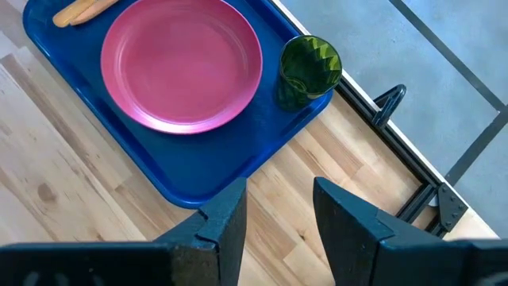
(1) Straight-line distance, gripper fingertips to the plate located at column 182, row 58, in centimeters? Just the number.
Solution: 40
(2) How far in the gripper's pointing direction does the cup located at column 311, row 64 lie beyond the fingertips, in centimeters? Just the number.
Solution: 31
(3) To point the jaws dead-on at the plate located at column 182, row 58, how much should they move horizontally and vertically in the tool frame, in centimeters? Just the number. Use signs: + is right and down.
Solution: [-14, -4]
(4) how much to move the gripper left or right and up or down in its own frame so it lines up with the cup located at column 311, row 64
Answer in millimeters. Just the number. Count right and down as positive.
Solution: [69, -30]
